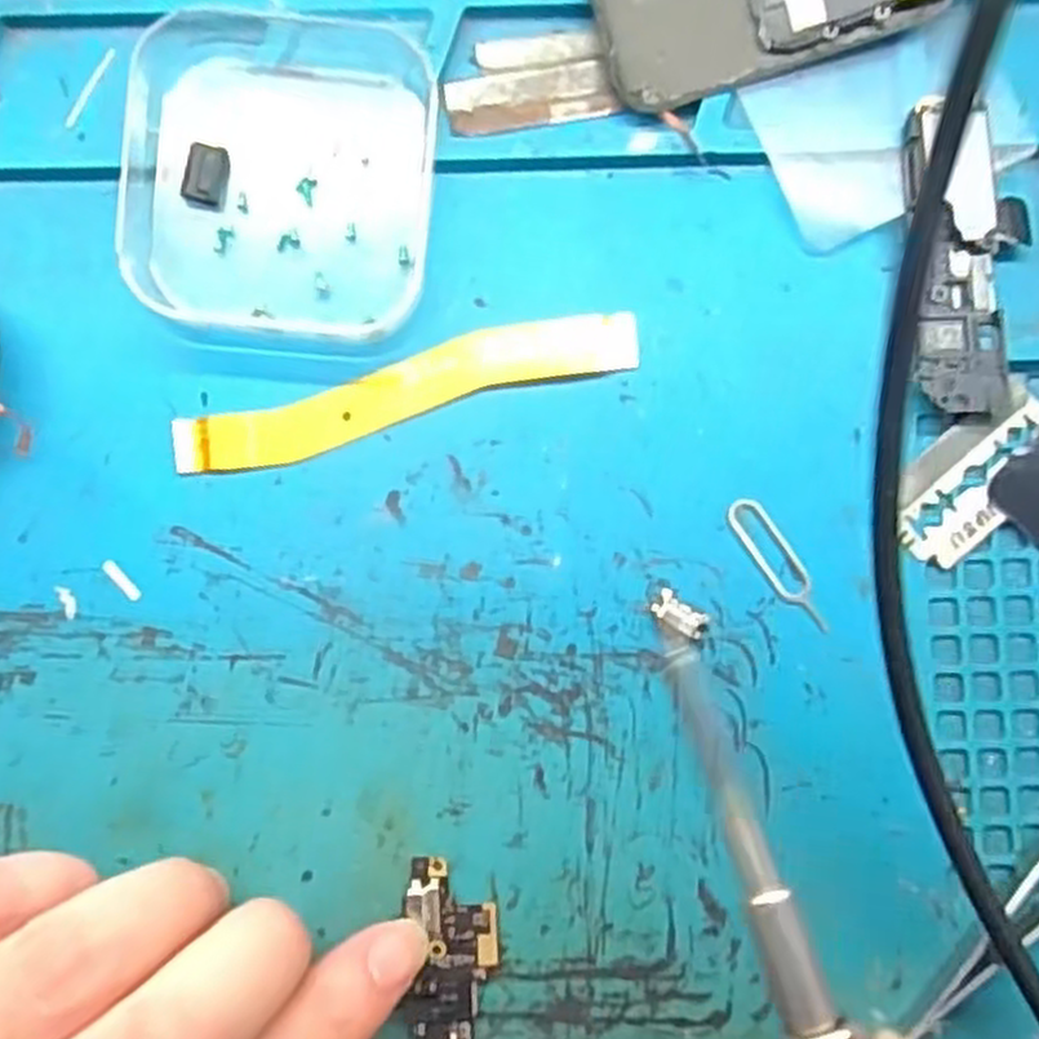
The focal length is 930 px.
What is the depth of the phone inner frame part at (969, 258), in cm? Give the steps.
Opposite edges: (941, 97), (957, 423)
Real span ≈ 7.0 cm
Apparent span = √((957 - 941)² + (423 - 97)²) = 326 px
Distance from the camera = focal length · real span / apparent span = 930 · 7.0 / 326 = 20.0 cm
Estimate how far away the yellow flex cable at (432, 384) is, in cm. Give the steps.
Opposite edges: (174, 457), (636, 326)
Real span ≈ 10.4 cm
Apparent span = √((636 - 174)² + (457 - 326)²) = 480 px
Distance from the camera = focal length · real span / apparent span = 930 · 10.4 / 480 = 20.1 cm
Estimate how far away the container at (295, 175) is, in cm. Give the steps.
Opposite edges: (275, 12), (275, 338)
Real span ≈ 7.1 cm
Apparent span = 338 - 12 = 326 px
Distance from the camera = focal length · real span / apparent span = 930 · 7.1 / 326 = 20.3 cm
